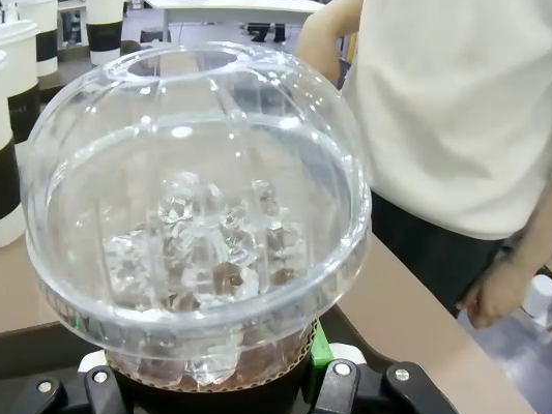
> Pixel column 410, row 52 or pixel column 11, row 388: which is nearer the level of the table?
pixel column 11, row 388
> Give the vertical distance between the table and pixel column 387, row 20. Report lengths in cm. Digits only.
17.5
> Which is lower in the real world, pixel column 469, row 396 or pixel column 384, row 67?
pixel column 469, row 396
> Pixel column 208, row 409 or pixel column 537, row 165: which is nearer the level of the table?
pixel column 537, row 165
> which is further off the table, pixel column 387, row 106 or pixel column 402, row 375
pixel column 402, row 375
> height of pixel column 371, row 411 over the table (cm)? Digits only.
11.9
